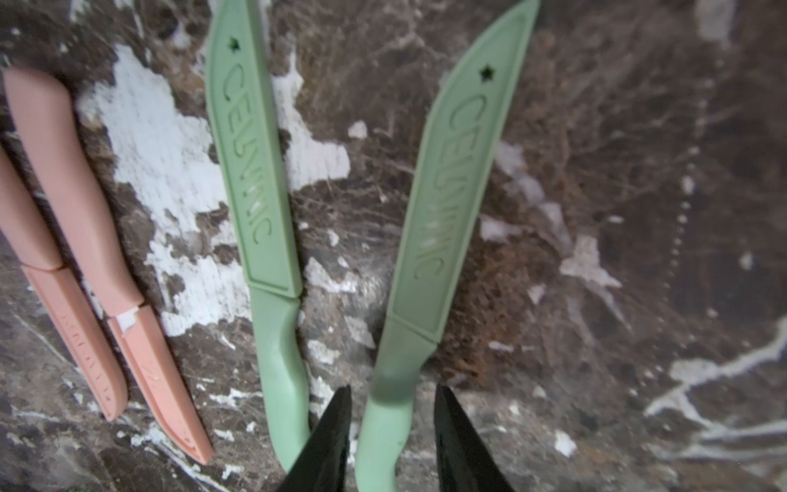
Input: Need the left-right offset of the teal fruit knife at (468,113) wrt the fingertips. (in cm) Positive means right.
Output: 2.0
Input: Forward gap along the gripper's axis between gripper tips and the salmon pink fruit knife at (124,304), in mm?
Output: 30
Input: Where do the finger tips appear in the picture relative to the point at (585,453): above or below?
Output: above
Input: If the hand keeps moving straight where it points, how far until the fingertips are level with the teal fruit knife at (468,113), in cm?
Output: 1.6
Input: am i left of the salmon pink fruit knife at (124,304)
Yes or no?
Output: no
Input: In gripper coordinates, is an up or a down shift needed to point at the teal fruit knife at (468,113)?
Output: up
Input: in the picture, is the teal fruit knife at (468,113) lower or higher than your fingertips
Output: higher
